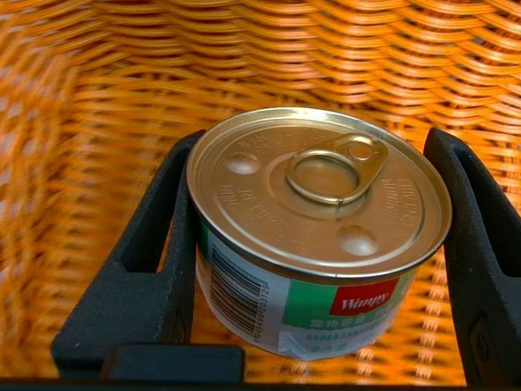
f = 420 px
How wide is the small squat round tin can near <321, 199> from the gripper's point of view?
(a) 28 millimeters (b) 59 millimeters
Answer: b
